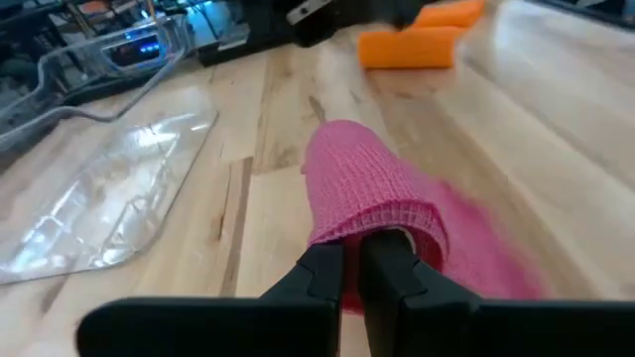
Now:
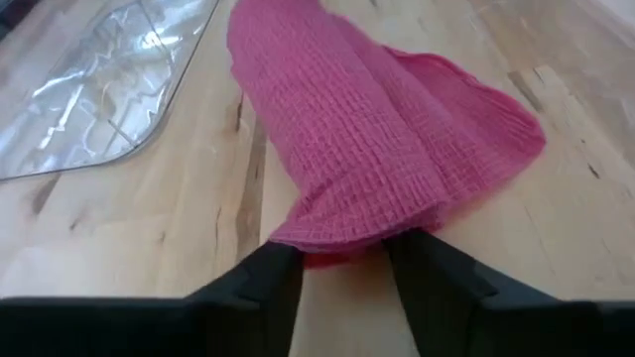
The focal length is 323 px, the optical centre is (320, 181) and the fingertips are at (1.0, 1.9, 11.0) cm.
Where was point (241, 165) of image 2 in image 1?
[220, 268]
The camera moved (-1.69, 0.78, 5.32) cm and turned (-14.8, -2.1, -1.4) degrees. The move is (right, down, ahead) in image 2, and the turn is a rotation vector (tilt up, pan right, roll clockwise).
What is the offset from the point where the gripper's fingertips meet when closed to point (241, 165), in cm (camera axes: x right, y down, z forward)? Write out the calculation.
Same point in image 1: (220, 268)
Lens distortion: small, but there's too little parallax to triangulate reliably
Depth: about 15.8 cm
Right of the camera = (x - centre x) * depth / focal length = (241 - 320) * 15.8 / 323 = -3.9 cm
Down from the camera = (y - centre y) * depth / focal length = (165 - 181) * 15.8 / 323 = -0.8 cm
Offset = (right, down, depth) - fingertips = (-3.9, -0.8, 15.8) - (1.0, 1.9, 11.0) = (-4.9, -2.7, 4.8) cm
If I closed now, would that point be between the fingertips? no
